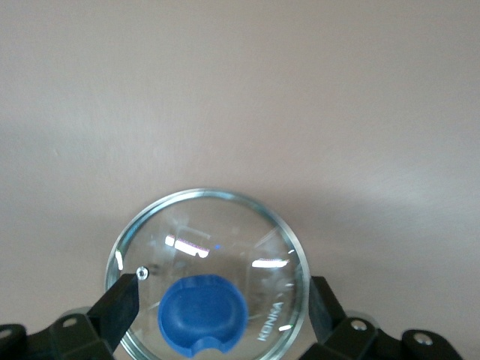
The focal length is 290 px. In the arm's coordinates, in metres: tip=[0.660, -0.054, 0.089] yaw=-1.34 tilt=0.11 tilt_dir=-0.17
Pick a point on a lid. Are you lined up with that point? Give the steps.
Lid: pixel (219, 264)
Going straight down, the gripper lands at: (226, 255)
Error right in the image: about -0.006 m
Error up in the image: about -0.008 m
Image right, in the arm's axes = (cos(yaw), sin(yaw)) = (cos(-1.34), sin(-1.34)) = (0.229, -0.973)
Image up, in the arm's axes = (-sin(yaw), cos(yaw)) = (0.973, 0.229)
Move = error right * image right + error up * image up = -0.006 * (0.229, -0.973) + (-0.008) * (0.973, 0.229) = (-0.009, 0.004) m
Target = tip + move = (0.660, -0.054) + (-0.009, 0.004) = (0.651, -0.050) m
Length of the move = sqrt((-0.009)^2 + 0.004^2) = 0.010 m
Lined up (within 0.02 m)? 0.010 < 0.02, so yes
